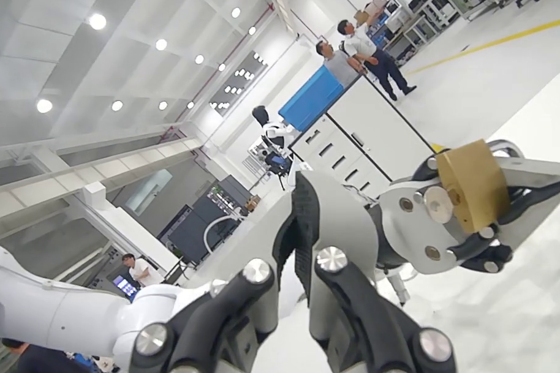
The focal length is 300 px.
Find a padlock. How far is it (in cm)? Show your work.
Location: (473, 187)
Opposite edges: (459, 147), (491, 223)
Apparent span = sqrt((491 - 459)^2 + (223 - 147)^2) = 82 px
Actual span ≈ 4.7 cm
Depth = focal length * actual span / apparent span = 300 * 4.7 / 82 = 17.2 cm
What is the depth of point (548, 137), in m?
0.398
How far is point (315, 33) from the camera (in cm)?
575.6
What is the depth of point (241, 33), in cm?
579.5
